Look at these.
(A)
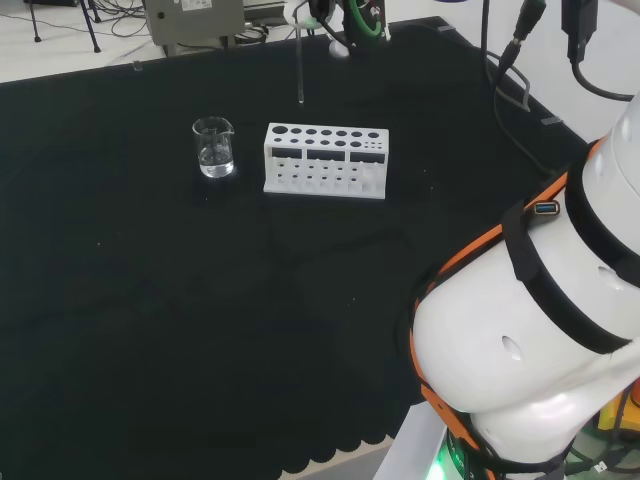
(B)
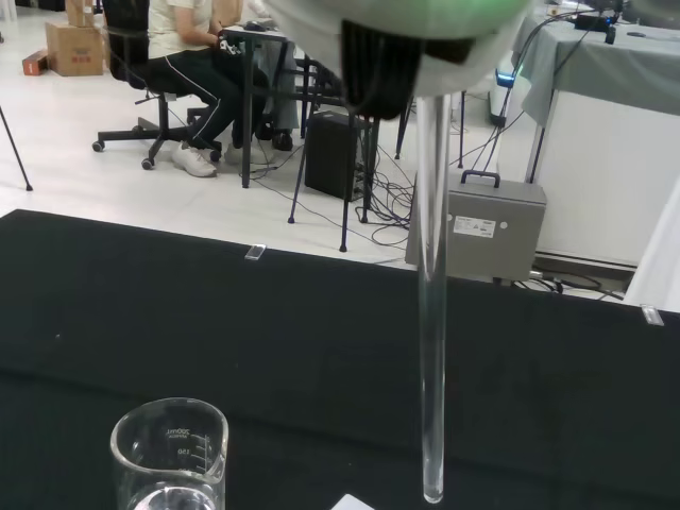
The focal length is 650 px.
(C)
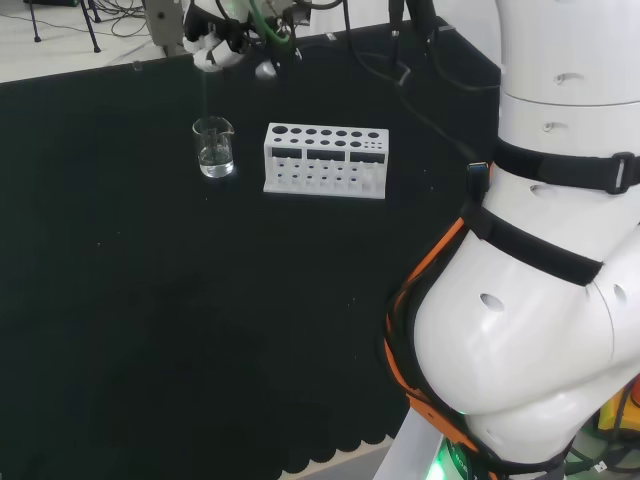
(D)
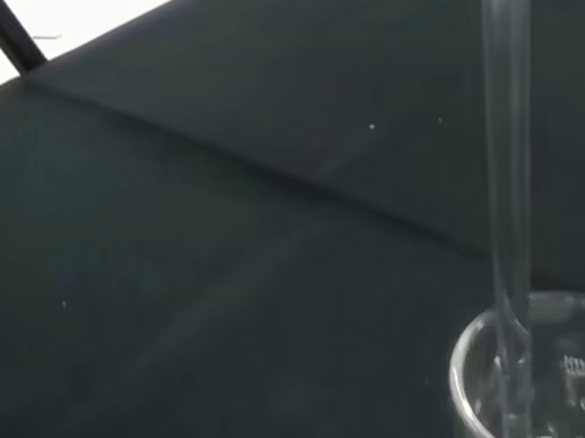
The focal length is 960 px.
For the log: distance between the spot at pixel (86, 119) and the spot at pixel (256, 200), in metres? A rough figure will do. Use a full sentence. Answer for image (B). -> The spot at pixel (86, 119) and the spot at pixel (256, 200) are 1.6 meters apart.
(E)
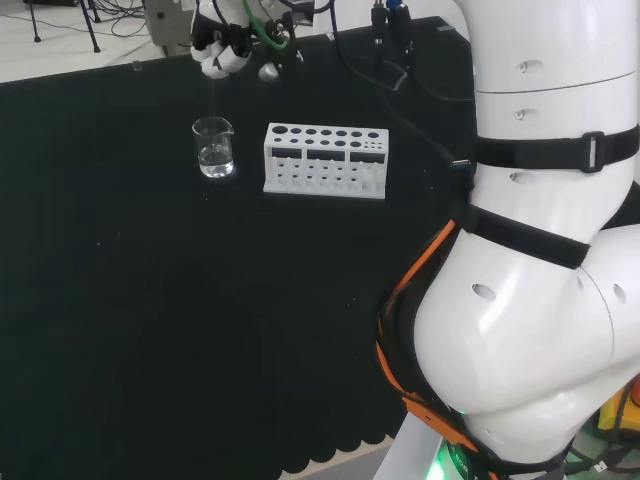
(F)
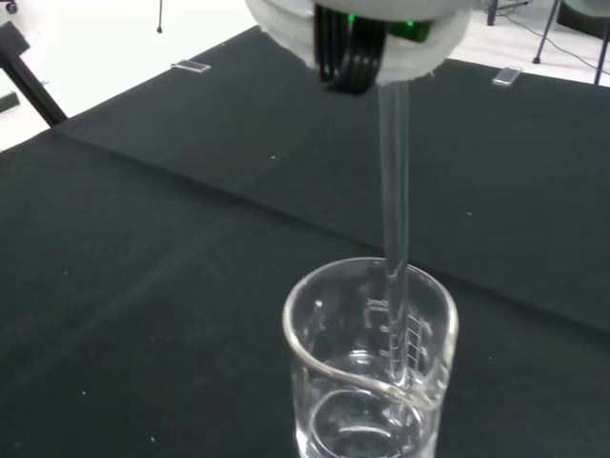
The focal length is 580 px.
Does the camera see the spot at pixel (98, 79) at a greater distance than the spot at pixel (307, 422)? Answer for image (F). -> yep
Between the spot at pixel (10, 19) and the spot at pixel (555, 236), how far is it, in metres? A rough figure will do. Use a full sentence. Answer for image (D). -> The distance of the spot at pixel (555, 236) from the spot at pixel (10, 19) is about 0.4 meters.
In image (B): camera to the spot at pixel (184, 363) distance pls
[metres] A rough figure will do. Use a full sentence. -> The camera is separated from the spot at pixel (184, 363) by 0.6 meters.
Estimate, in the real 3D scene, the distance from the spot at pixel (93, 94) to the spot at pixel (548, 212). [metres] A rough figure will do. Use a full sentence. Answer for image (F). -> The direct distance between the spot at pixel (93, 94) and the spot at pixel (548, 212) works out to 2.3 meters.
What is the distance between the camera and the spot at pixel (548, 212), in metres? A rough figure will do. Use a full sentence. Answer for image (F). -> The distance between the lens and the spot at pixel (548, 212) is 0.4 meters.
